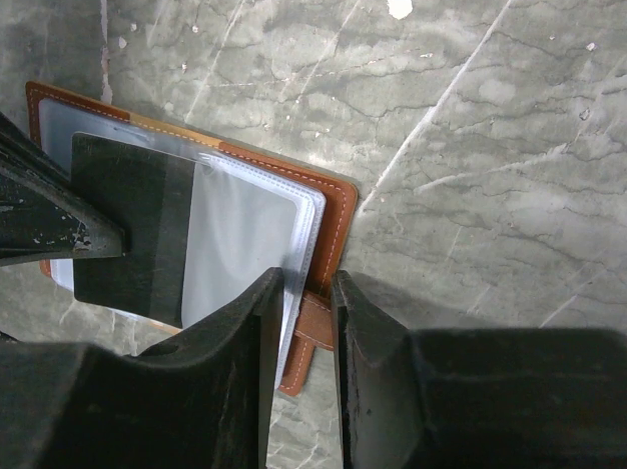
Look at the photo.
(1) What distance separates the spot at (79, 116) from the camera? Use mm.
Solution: approximately 170mm
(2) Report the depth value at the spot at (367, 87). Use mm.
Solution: approximately 131mm
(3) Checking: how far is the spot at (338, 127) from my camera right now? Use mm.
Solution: approximately 139mm
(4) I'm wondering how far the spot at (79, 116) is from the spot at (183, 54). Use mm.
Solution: approximately 57mm
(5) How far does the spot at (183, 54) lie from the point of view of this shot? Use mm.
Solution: approximately 151mm
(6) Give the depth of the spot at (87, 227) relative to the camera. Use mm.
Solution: approximately 158mm
